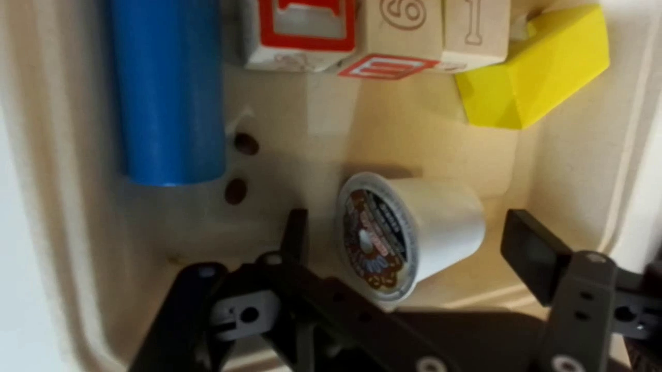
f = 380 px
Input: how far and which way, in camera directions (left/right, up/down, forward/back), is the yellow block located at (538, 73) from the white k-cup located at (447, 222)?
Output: Right 0.043m, up 0.059m and forward 0.020m.
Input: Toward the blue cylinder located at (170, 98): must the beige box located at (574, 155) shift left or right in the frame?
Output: Left.
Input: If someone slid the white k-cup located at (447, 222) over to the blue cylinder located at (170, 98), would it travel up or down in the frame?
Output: Up.
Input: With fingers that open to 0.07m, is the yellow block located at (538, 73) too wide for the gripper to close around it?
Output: No.
